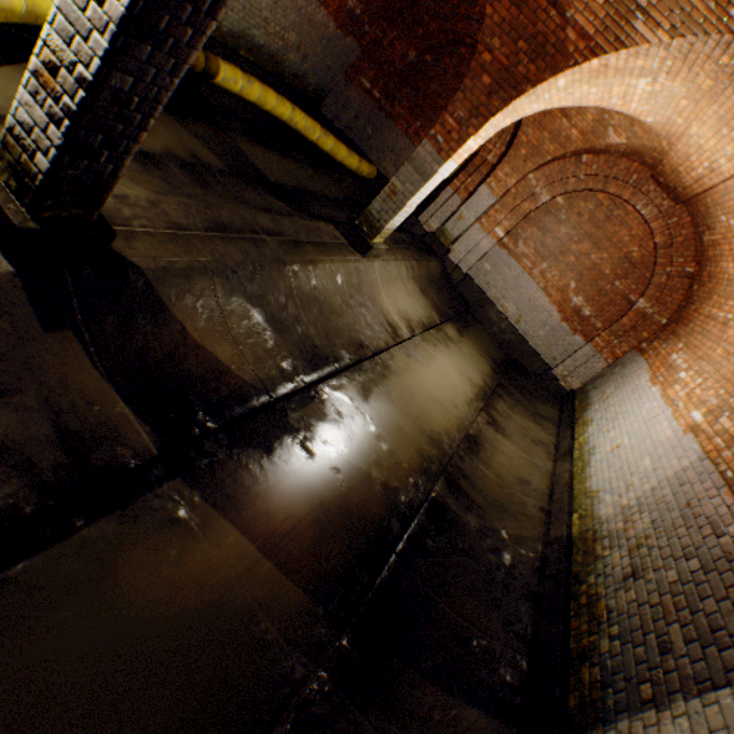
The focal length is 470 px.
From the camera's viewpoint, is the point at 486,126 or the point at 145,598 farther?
the point at 486,126

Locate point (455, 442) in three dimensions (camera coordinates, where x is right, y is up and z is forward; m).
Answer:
(1.25, -1.04, 6.50)

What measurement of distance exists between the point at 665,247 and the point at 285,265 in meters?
8.59

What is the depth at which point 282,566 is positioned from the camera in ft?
11.0

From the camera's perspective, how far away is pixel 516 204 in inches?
418

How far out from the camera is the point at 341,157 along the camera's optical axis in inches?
440

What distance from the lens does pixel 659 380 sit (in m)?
7.34

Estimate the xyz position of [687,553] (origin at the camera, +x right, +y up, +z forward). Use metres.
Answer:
(2.57, -1.48, 3.67)

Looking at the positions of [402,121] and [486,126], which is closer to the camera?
[486,126]

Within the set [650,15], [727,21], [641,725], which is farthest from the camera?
[650,15]

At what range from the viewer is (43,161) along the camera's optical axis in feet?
8.82

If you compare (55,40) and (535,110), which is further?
(535,110)

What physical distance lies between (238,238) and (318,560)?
322 centimetres

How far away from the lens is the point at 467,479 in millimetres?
5726

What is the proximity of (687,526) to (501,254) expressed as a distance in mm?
8541

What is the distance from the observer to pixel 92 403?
2.98 metres

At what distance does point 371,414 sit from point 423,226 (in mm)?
7489

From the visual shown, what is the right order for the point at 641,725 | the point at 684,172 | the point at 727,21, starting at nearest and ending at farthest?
the point at 641,725, the point at 727,21, the point at 684,172

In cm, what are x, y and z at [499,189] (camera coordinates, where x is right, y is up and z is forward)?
(303, 400, 1045)

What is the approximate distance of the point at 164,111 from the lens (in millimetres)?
6891

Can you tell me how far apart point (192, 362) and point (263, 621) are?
1926 mm

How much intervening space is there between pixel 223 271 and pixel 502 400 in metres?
5.96

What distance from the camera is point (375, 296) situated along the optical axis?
23.9 ft
